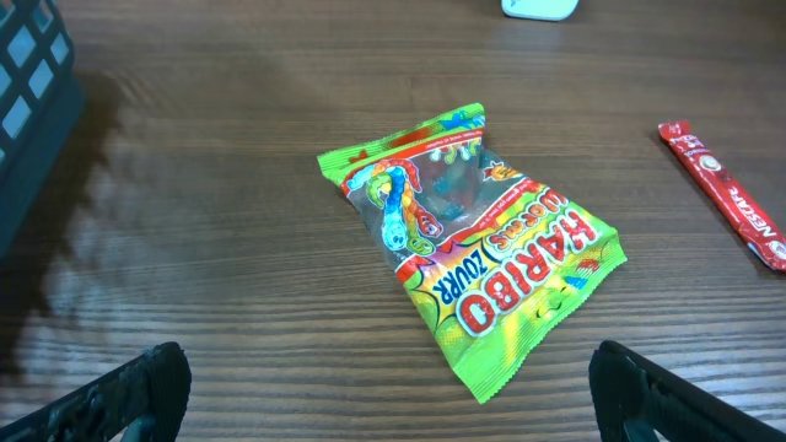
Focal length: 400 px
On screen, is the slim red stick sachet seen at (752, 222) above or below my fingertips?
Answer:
The slim red stick sachet seen at (752, 222) appears above the fingertips in the picture.
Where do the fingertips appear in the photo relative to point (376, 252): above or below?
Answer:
The fingertips appear below point (376, 252) in the photo.
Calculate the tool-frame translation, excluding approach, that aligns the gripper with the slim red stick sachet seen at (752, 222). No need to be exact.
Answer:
It's 28 cm right and 6 cm down.
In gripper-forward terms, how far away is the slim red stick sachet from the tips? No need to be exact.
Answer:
About 20 cm, forward only.
